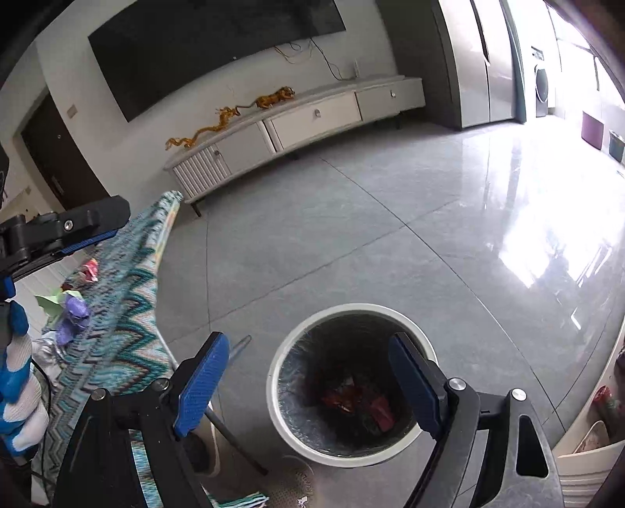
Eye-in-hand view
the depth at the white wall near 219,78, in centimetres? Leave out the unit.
105.3

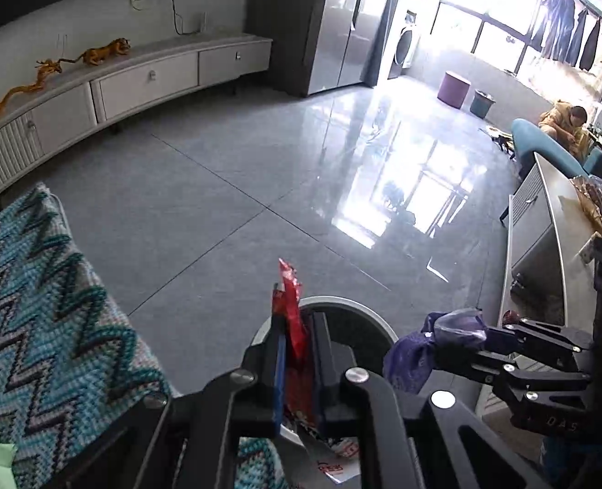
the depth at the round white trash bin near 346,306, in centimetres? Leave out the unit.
44.4

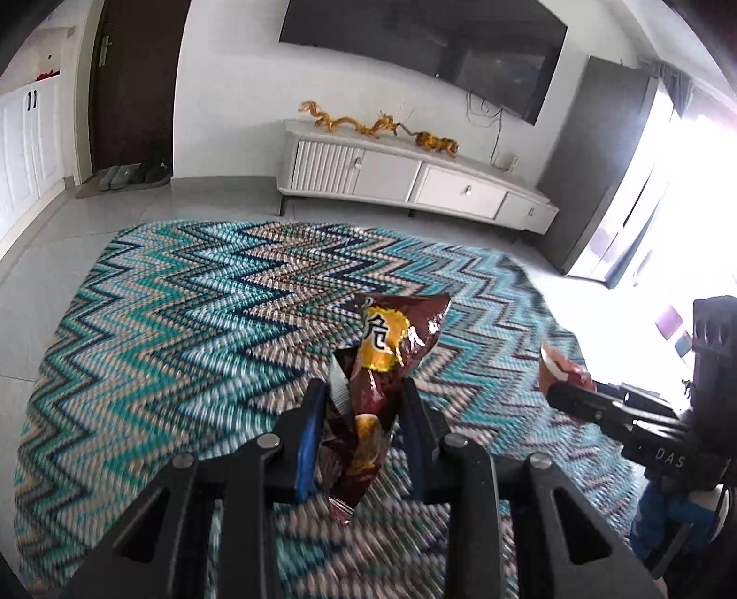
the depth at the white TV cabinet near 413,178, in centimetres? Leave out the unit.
129.9

